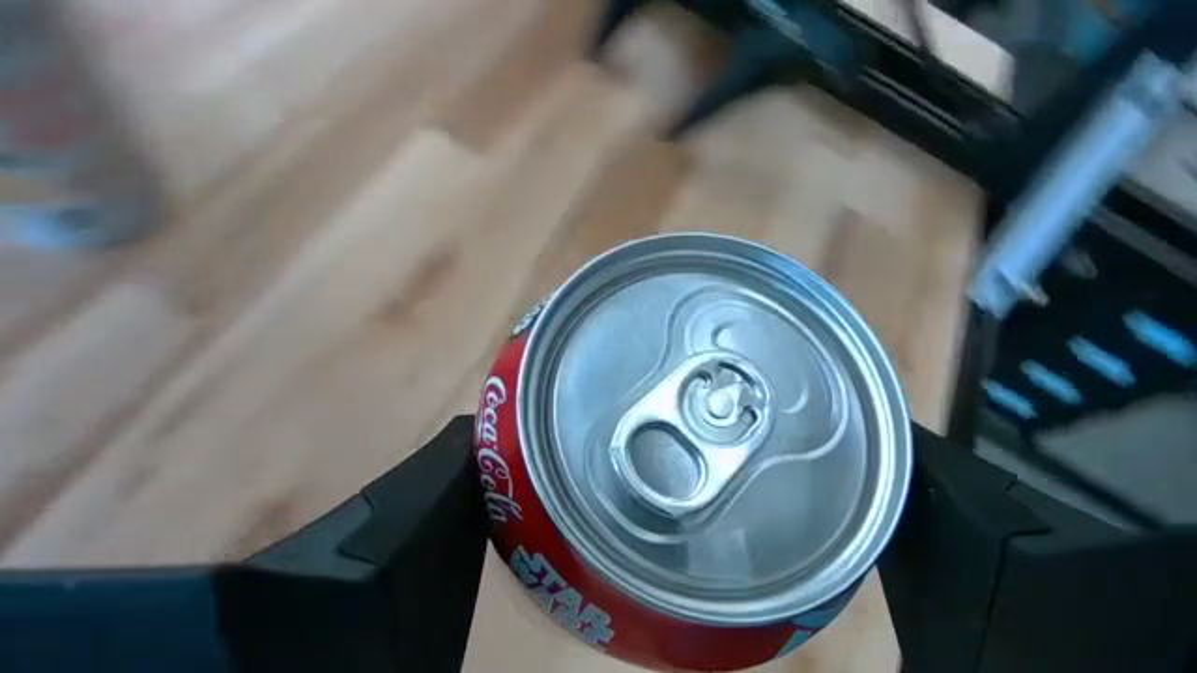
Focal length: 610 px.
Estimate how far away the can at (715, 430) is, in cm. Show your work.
True size ≈ 6.4 cm
Edges: (540, 606), (845, 302)
Apparent size = sqrt((845 - 540)^2 + (606 - 302)^2) = 431 px
Depth = focal length * true size / apparent size = 610 * 6.4 / 431 = 9.1 cm
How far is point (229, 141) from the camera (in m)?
0.292
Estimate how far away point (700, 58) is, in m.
0.426
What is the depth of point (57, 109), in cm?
19.9
